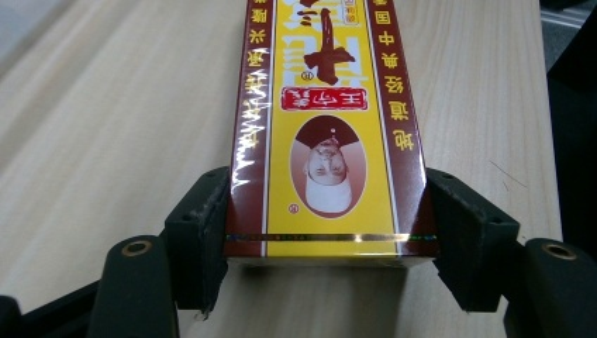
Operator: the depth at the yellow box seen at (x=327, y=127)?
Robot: The depth of the yellow box seen at (x=327, y=127) is 8.8 cm.
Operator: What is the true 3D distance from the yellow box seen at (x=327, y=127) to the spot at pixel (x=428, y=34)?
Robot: Measured in 3D, the distance from the yellow box seen at (x=327, y=127) to the spot at pixel (x=428, y=34) is 9.8 cm.
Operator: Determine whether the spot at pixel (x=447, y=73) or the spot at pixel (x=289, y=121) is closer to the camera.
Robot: Between the spot at pixel (x=447, y=73) and the spot at pixel (x=289, y=121), the one more in the foreground is the spot at pixel (x=289, y=121).
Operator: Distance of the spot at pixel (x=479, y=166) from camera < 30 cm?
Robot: Yes.
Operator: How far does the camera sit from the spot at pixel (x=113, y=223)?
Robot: The camera is separated from the spot at pixel (x=113, y=223) by 10.8 cm.
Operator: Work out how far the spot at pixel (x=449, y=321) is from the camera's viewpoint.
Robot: Relative to the camera, the spot at pixel (x=449, y=321) sits at a depth of 9.8 cm.
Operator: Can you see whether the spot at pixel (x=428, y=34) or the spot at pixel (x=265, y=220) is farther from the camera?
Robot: In terms of distance to the camera, between the spot at pixel (x=428, y=34) and the spot at pixel (x=265, y=220) the larger belongs to the spot at pixel (x=428, y=34).
